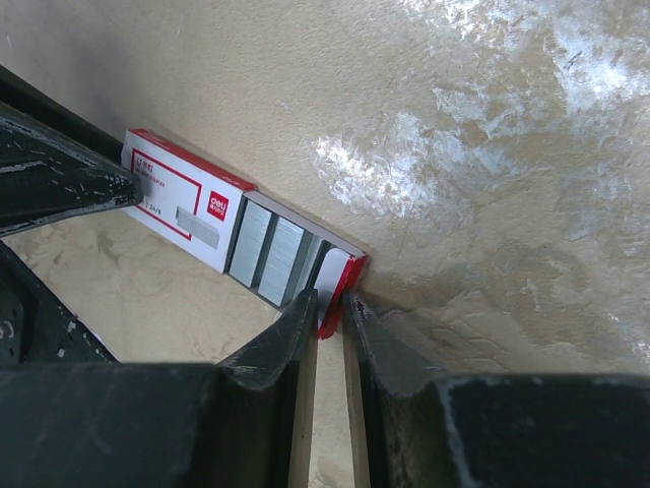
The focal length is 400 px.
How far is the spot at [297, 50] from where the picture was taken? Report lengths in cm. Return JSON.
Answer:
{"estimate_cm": 14.3}
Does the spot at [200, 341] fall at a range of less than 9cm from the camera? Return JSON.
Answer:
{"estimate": false}
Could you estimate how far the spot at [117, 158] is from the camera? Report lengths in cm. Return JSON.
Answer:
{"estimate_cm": 18.4}
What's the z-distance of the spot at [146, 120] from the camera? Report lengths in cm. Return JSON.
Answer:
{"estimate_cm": 18.9}
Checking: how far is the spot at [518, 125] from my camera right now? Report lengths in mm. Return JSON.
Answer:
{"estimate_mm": 114}
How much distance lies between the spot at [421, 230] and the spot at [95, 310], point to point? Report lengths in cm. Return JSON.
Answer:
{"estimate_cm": 21.9}
